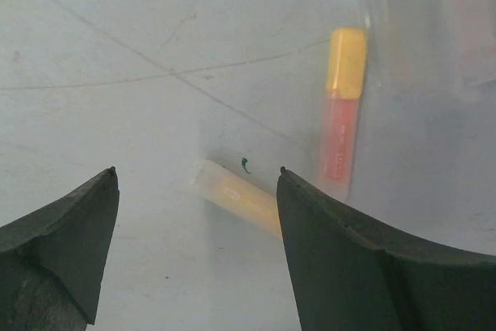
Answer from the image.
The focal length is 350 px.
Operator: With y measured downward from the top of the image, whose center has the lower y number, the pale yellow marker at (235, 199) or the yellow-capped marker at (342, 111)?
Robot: The yellow-capped marker
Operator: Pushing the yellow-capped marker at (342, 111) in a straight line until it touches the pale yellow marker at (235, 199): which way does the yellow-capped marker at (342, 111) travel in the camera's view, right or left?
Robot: Left
